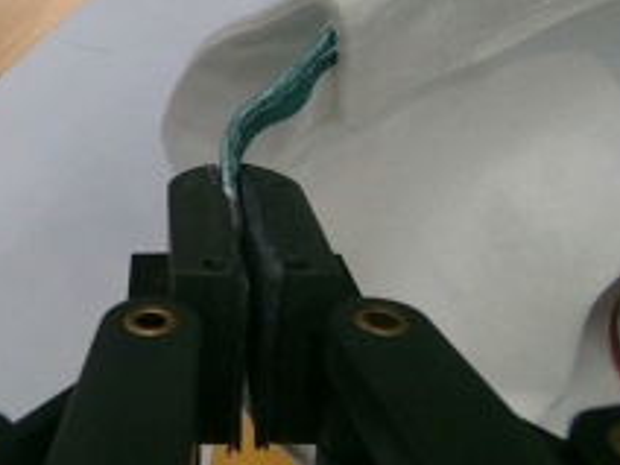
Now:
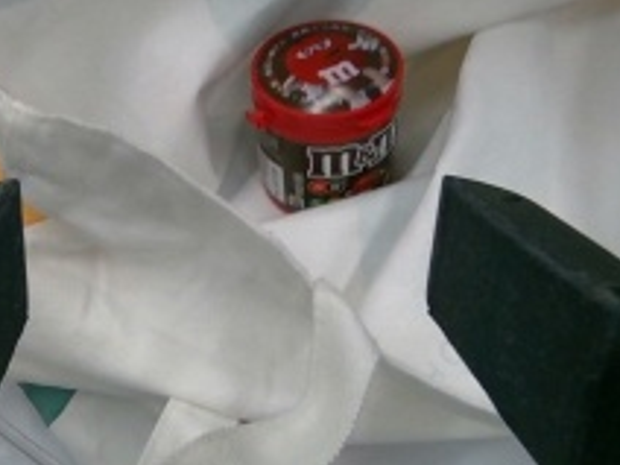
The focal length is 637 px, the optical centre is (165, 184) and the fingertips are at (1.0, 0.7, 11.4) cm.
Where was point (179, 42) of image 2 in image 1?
[568, 189]
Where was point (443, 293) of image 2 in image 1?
out of view
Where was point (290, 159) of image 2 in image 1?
out of view
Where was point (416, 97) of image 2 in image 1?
out of view
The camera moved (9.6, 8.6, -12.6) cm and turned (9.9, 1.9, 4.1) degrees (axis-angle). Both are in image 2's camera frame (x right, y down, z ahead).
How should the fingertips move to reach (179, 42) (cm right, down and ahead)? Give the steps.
Same point in image 1: (568, 189)
Lens distortion: small
Without the rotation = (568, 189) rotated by (-9.9, -1.9, -4.1) degrees = (547, 271)
Parallax in x = 547 - 179 = 368 px
Pixels from centre = 547 - 165 = 382 px
Depth = (focal length * move right - pixels from centre * move ahead) / parallax = (637 * 9.6 - 382 * (-12.6)) / 368 = (6115.2 - (-4813.2)) / 368 = 10928.4 / 368 = 29.7 cm
Right of the camera = (x - centre x) * depth / focal length = (179 - 165) * 29.7 / 637 = 0.7 cm
Down from the camera = (y - centre y) * depth / focal length = (42 - 184) * 29.7 / 637 = -6.6 cm
From the fingertips = (right, down, depth) - fingertips = (0.7, -6.6, 29.7) - (1.0, 0.7, 11.4) = (-0.3, -7.3, 18.3) cm
Between the fingers? no
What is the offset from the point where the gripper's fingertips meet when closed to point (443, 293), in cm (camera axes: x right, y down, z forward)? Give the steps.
Same point in image 1: out of view, so can't triangulate
Depth ≈ 10.2 cm
Right of the camera = (x - centre x) * depth / focal length = (443 - 165) * 10.2 / 637 = 4.5 cm
Down from the camera = (y - centre y) * depth / focal length = (293 - 184) * 10.2 / 637 = 1.7 cm
From the fingertips = (right, down, depth) - fingertips = (4.5, 1.7, 10.2) - (1.0, 0.7, 11.4) = (3.5, 1.0, -1.2) cm
Between the fingers? maybe
